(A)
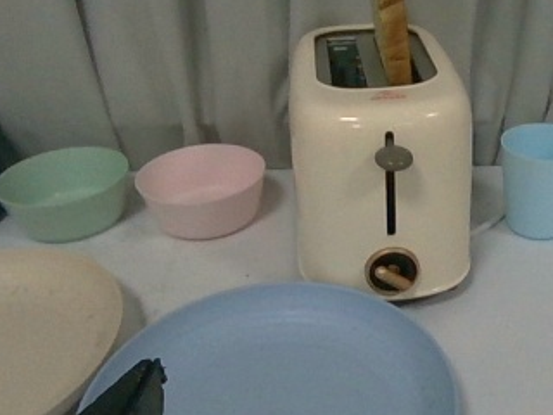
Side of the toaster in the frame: right.
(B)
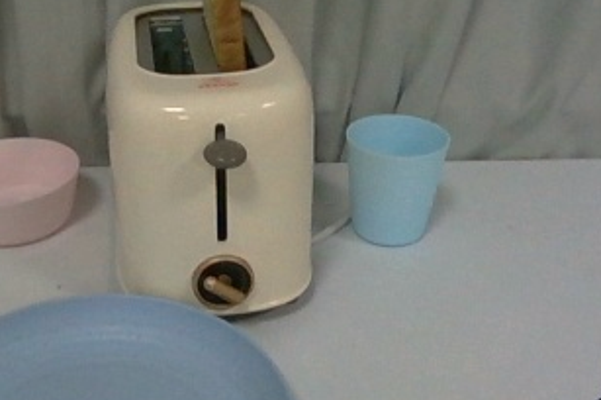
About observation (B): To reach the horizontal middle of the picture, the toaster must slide right.
